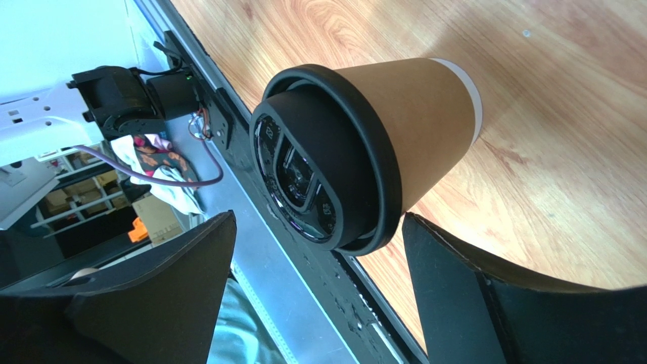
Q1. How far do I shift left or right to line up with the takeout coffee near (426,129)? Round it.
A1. 5 cm right

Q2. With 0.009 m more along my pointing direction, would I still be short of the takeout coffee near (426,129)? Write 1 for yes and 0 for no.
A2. 1

